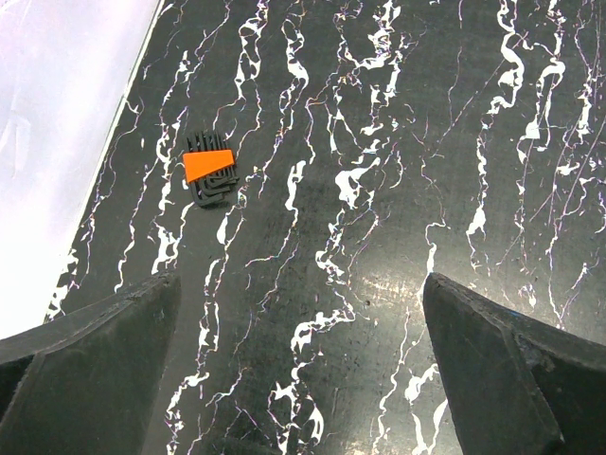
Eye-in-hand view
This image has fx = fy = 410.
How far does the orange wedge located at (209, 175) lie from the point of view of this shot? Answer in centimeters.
about 40.6 cm
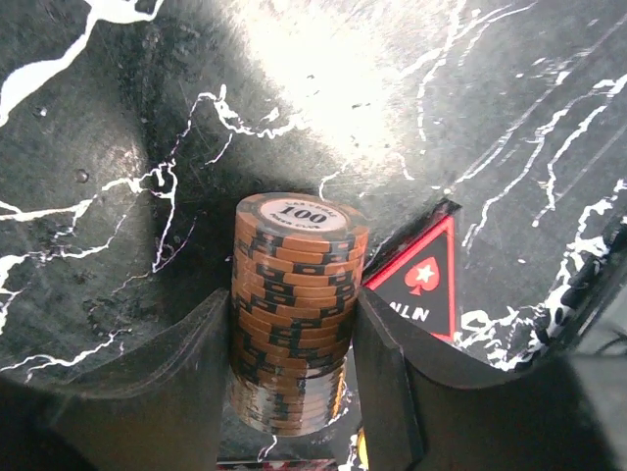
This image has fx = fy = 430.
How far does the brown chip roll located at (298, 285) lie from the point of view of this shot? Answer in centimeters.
about 11.7 cm
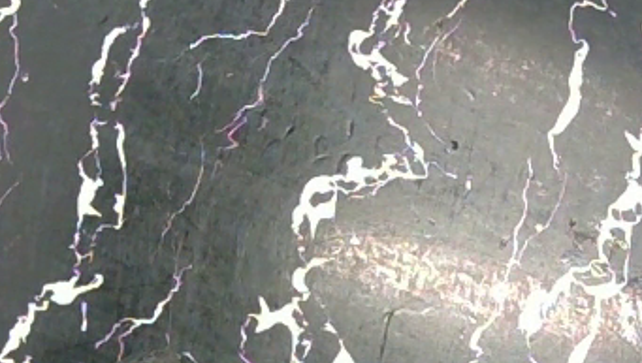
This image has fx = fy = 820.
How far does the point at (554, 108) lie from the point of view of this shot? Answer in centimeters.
about 36.8 cm
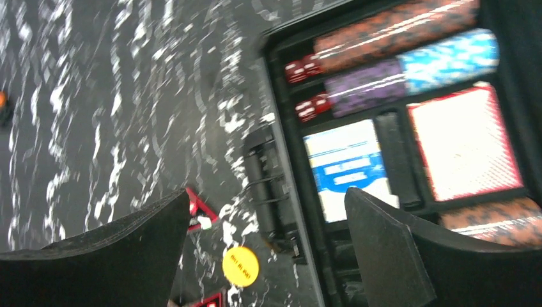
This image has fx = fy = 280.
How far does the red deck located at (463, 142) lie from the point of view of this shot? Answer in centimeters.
about 24.1 cm
